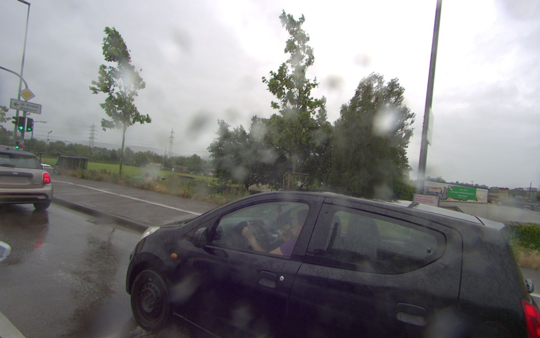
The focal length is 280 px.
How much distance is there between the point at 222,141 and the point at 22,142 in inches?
1136

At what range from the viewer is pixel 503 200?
46962 millimetres

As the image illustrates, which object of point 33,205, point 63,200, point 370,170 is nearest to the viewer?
point 33,205

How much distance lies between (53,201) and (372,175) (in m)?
31.7

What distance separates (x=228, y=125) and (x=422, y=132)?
37655mm

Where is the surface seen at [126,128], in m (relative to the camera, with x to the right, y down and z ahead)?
(-8.50, -2.73, 16.31)

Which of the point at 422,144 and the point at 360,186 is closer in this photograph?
the point at 422,144

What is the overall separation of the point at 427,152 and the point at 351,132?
26632 mm

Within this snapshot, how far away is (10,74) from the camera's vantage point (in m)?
16.8

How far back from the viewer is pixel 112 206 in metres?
8.25

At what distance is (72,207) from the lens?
7.82m

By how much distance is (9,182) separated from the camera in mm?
6036

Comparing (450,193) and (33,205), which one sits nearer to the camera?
(33,205)

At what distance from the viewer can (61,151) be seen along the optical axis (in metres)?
18.9

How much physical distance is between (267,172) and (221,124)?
1029 centimetres

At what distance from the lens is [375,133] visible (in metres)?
30.7

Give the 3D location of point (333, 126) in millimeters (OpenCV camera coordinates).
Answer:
(7300, -5587, 32473)

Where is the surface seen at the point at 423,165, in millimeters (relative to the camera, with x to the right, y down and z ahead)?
(3998, -282, 7259)

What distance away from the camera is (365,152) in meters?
33.6

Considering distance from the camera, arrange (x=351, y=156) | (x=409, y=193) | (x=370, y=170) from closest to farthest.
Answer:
(x=351, y=156), (x=370, y=170), (x=409, y=193)

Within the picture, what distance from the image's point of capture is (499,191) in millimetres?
54079

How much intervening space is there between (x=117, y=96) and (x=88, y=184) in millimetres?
6444

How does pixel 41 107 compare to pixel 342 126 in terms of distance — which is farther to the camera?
pixel 342 126
